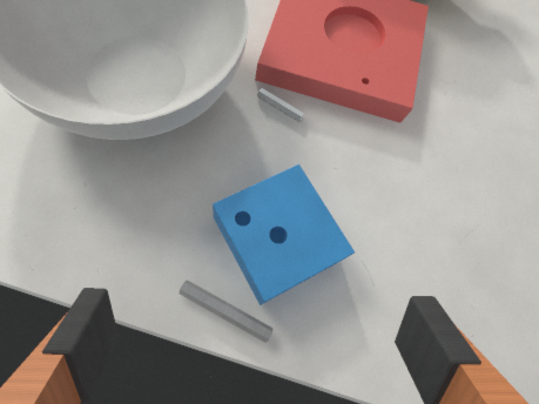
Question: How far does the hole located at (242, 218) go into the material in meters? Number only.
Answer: 0.01

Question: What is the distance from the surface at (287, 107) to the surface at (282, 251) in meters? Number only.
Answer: 0.12

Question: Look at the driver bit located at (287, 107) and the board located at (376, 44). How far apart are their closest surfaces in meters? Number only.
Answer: 0.01

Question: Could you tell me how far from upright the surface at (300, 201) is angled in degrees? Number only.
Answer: 90

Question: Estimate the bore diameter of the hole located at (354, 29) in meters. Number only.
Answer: 0.05

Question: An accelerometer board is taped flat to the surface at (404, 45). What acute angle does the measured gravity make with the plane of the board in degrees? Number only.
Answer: 90

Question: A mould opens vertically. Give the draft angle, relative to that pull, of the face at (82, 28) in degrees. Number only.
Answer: 58

